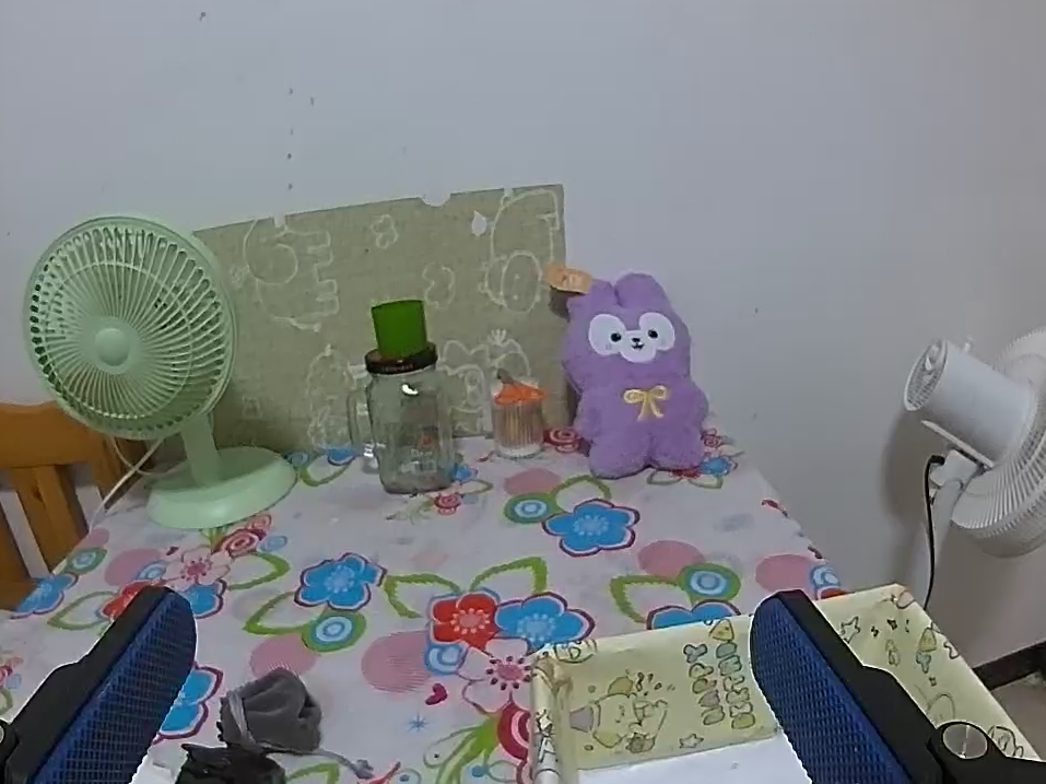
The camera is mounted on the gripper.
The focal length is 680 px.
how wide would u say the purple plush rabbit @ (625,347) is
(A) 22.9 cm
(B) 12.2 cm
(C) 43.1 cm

(B)

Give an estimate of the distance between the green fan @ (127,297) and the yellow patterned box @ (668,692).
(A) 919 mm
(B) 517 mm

(B)

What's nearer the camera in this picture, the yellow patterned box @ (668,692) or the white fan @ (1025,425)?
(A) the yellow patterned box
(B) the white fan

(A)

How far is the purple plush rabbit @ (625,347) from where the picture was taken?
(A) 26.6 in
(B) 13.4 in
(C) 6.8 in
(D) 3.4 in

(A)

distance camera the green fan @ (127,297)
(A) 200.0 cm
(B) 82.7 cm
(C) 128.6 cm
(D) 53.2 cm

(D)

